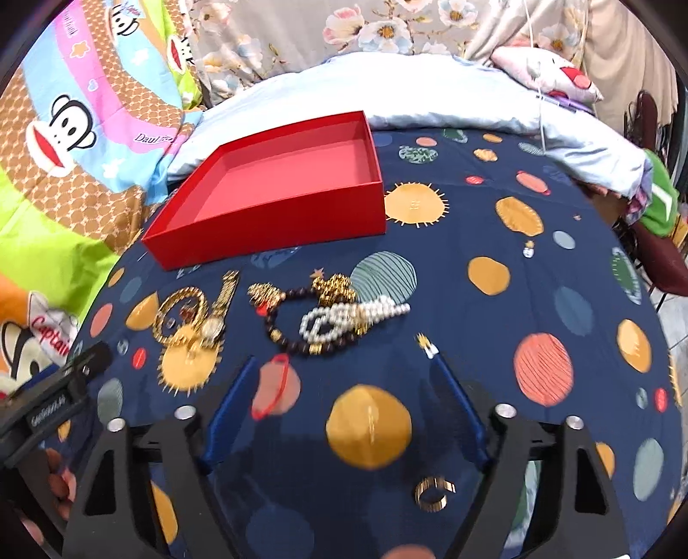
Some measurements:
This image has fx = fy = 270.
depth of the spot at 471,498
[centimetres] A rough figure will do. Approximately 10 cm.
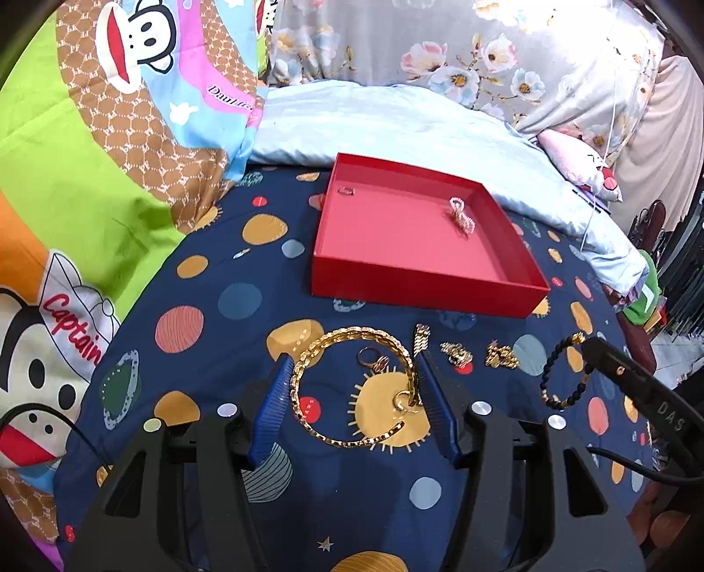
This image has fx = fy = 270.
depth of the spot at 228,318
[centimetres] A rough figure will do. Approximately 22 cm.
